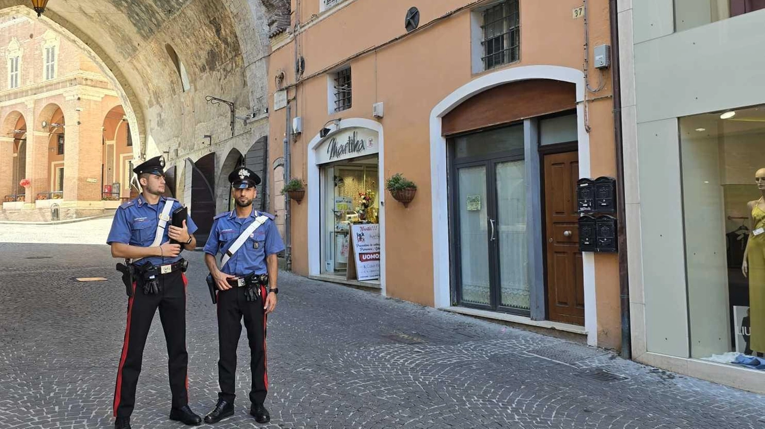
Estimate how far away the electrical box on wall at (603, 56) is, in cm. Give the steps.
Edges: (602, 44), (602, 68)
True size ≈ 26.8 cm
Apparent size = 68 - 44 = 24 px
Focal length ≈ 560 px
Distance = focal length * true size / apparent size = 560 * 26.8 / 24 = 625.3 cm
